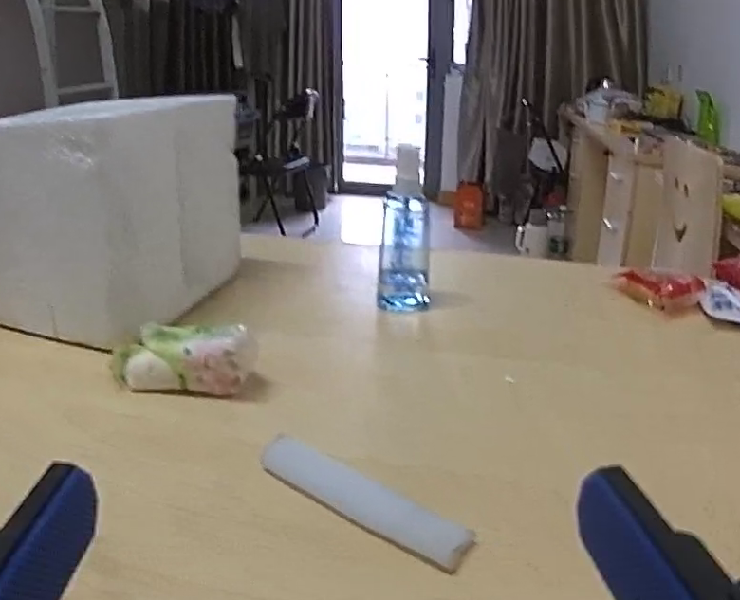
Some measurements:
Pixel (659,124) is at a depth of 2.3 m.
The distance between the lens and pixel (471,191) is 3.2 m.
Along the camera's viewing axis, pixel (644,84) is 3.1 m out.
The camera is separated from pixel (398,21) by 3.5 m.
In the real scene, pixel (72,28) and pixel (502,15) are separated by 2.6 m, point to point.
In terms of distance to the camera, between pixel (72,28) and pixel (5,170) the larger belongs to pixel (72,28).
